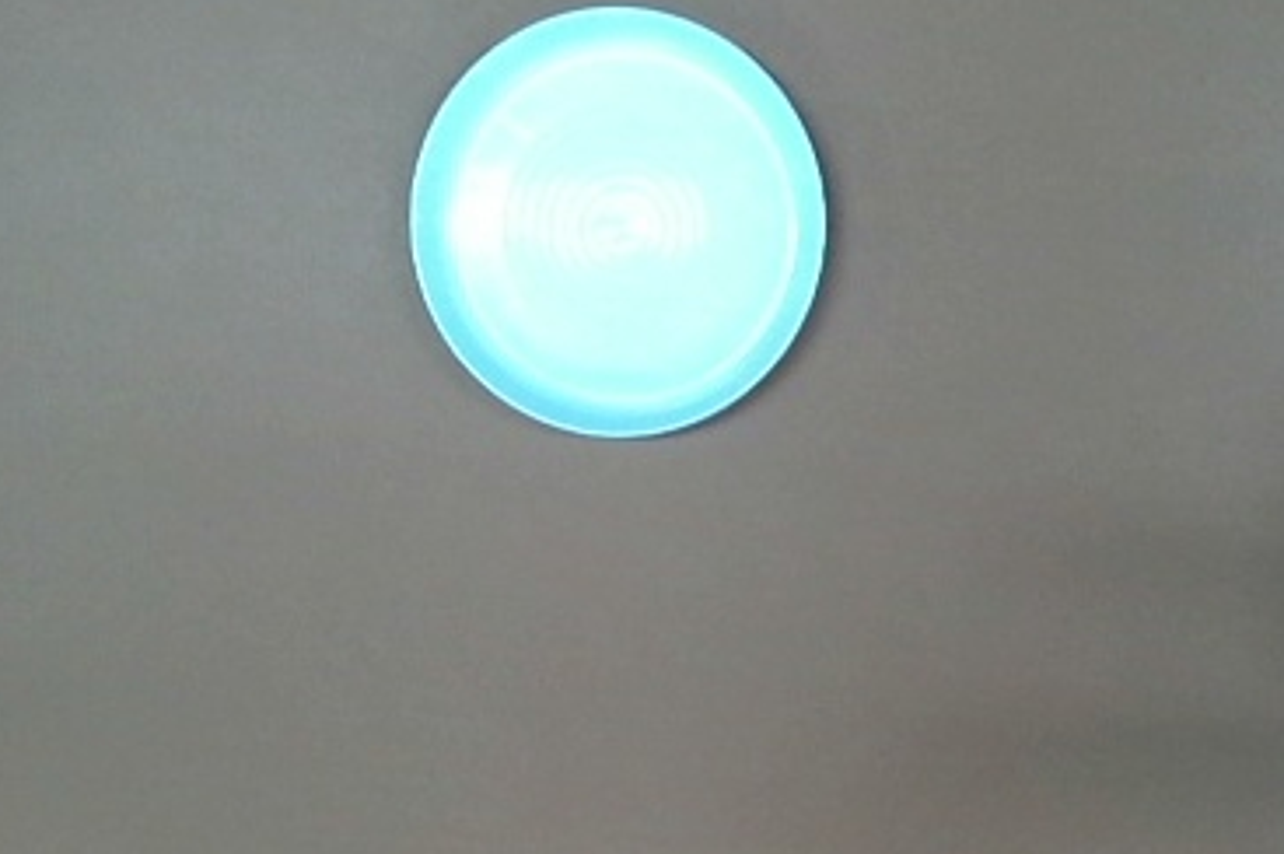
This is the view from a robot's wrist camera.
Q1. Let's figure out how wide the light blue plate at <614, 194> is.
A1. Just about 18.4 centimetres.

